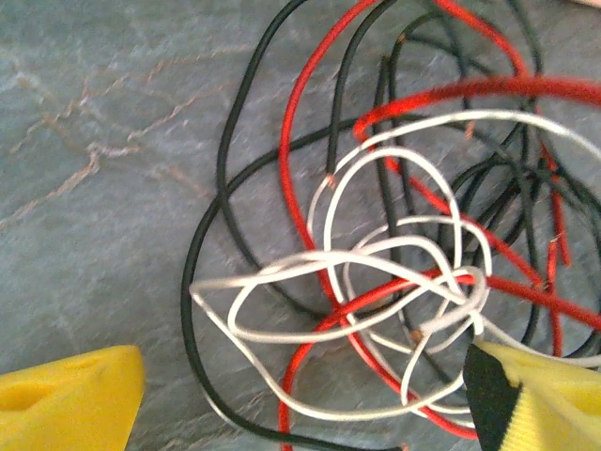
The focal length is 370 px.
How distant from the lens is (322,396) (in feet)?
0.409

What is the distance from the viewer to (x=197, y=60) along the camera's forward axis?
12.9cm

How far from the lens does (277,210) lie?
13.0 cm

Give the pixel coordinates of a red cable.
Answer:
(285, 143)

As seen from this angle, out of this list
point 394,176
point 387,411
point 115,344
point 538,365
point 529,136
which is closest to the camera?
point 538,365

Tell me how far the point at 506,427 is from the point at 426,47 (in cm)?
15.5

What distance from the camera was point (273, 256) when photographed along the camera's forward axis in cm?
12.7

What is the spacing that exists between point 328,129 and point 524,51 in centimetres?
13.2

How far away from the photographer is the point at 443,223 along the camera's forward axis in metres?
0.151

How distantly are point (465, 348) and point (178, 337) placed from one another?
0.112 m

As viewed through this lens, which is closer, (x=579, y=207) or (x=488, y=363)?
(x=488, y=363)

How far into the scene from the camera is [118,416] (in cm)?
8.5

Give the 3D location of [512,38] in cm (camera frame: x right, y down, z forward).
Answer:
(11.3, -9.8, 19.1)

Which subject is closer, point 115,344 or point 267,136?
point 115,344

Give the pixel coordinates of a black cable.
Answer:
(223, 160)

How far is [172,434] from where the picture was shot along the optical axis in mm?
107

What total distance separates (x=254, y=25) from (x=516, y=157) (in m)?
0.133

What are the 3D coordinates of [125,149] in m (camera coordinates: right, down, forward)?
(-0.054, -0.024, 0.116)

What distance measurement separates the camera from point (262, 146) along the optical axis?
0.132 meters
